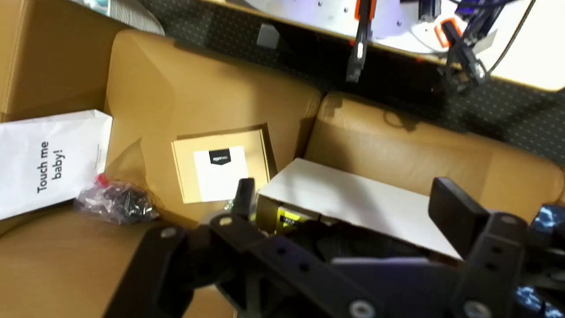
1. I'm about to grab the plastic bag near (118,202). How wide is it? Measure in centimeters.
11.2 centimeters
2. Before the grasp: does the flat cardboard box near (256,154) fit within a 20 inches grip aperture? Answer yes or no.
Yes
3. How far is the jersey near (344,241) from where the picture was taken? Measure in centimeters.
62.0 centimeters
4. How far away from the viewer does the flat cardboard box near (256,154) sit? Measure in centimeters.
78.7 centimeters
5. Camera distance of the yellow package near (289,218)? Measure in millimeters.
765 millimeters
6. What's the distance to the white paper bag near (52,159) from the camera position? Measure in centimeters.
78.3 centimeters
